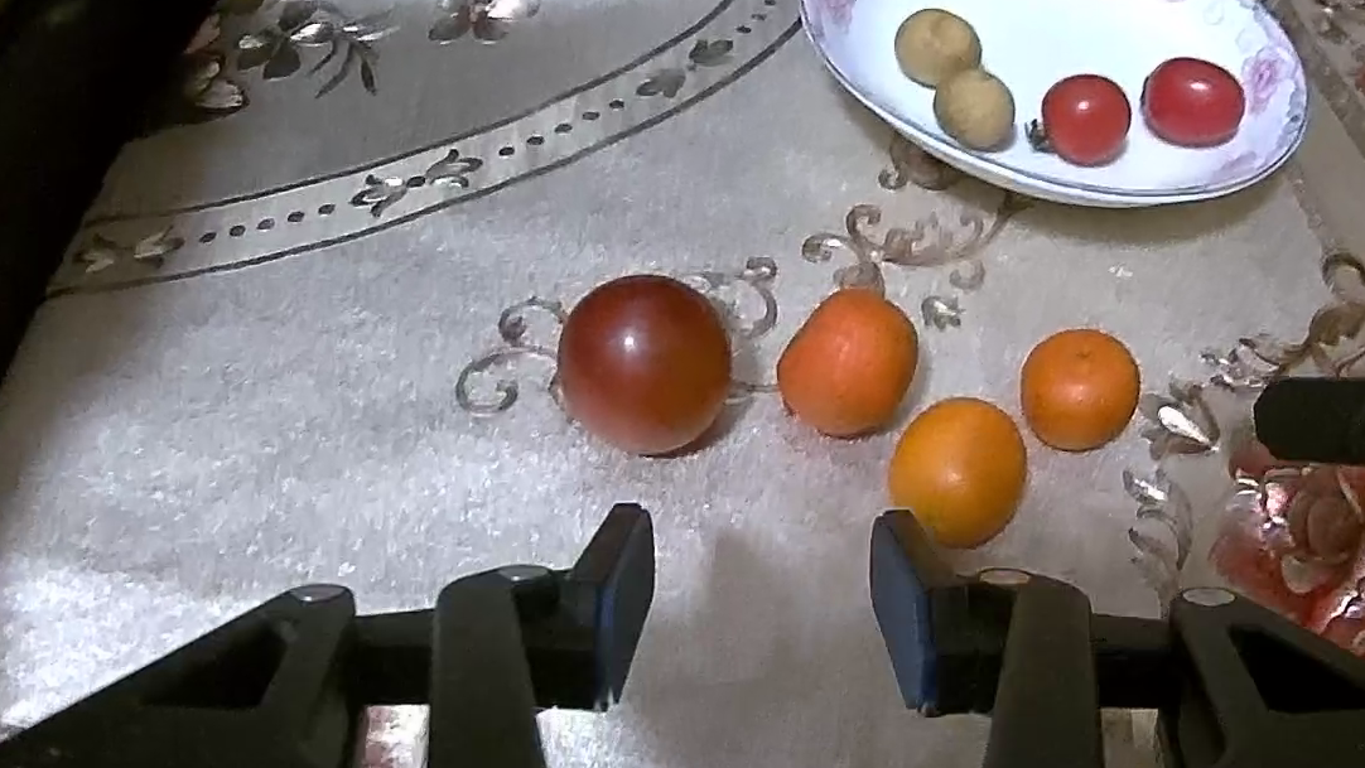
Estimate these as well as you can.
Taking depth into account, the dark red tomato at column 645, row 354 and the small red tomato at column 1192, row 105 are 0.197 m apart.
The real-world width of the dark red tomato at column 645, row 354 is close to 0.039 m.
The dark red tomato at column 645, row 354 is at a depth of 0.203 m.
